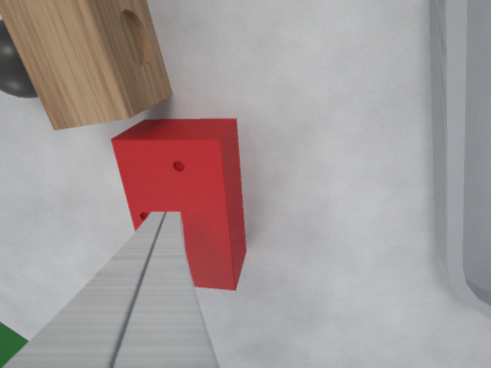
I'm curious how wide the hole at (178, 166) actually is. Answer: approx. 0.006m
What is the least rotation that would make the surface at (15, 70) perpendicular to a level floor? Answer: approx. 56 deg
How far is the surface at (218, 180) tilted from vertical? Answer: approx. 90 deg
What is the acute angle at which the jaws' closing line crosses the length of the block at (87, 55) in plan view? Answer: approx. 79 deg
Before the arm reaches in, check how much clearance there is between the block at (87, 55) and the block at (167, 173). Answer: approx. 0.011m
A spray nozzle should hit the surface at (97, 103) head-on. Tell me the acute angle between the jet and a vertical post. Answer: approx. 0 deg
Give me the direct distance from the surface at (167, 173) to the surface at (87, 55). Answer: approx. 0.062m
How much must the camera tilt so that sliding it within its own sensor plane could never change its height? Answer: approx. 29 deg
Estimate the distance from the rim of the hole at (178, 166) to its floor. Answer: approx. 0.003m
